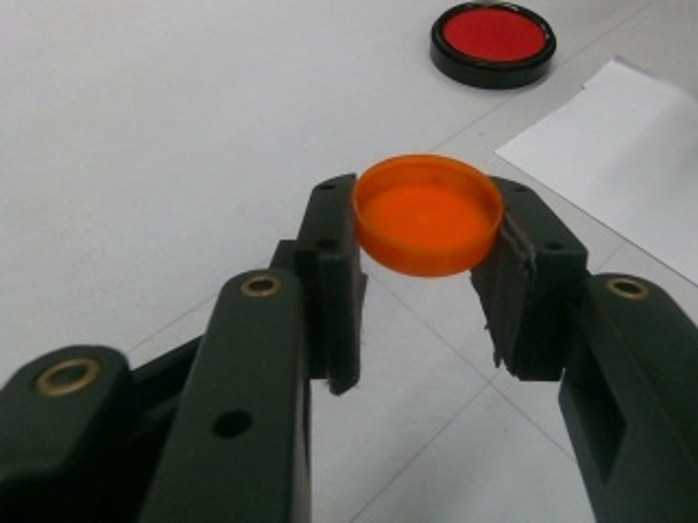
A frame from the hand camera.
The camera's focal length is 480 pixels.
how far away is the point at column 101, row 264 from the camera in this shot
19 cm
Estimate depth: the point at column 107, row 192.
22 cm
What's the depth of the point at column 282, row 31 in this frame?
29 cm
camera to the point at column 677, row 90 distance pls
24 cm
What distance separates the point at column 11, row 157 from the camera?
23 cm
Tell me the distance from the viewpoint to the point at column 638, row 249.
18 cm
